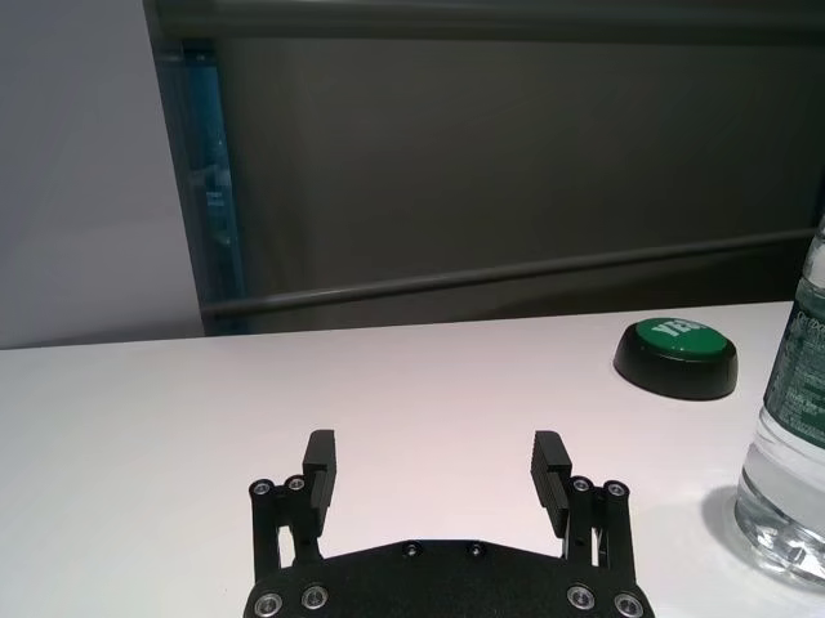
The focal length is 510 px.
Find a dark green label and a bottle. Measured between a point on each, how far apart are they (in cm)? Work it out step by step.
Dark green label: pixel (794, 395), depth ≈ 23.7 cm
Bottle: pixel (780, 498), depth ≈ 25.2 cm
Gap across the image ≈ 5.5 cm
Depth gap = 25.2 - 23.7 = 1.5 cm
Straight-line distance = sqrt(gap across the image^2 + depth gap^2) = sqrt(5.5^2 + 1.5^2) = 5.7 cm
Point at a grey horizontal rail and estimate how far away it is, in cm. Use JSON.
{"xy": [705, 22], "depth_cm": 82.5}
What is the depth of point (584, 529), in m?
0.130
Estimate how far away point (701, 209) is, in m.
1.024
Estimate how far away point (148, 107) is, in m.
0.428
